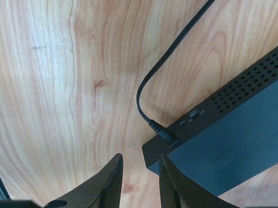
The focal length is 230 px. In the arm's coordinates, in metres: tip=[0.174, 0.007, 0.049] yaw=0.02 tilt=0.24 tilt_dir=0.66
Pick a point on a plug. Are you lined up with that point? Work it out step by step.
Plug: at (160, 131)
Going straight down, the gripper lands at: (129, 118)
Error right in the image ≈ 0.020 m
Error up in the image ≈ -0.002 m
Image right, in the arm's axes = (cos(yaw), sin(yaw)) = (cos(0.02), sin(0.02)) = (1.000, 0.020)
Image up, in the arm's axes = (-sin(yaw), cos(yaw)) = (-0.020, 1.000)
Move = error right * image right + error up * image up = 0.020 * (1.000, 0.020) + (-0.002) * (-0.020, 1.000) = (0.020, -0.002) m
Target = tip + move = (0.174, 0.007) + (0.020, -0.002) = (0.194, 0.005) m
Length of the move = sqrt(0.020^2 + (-0.002)^2) = 0.02010 m
Lined up (within 0.02 m)? 0.02010 >= 0.02, so no
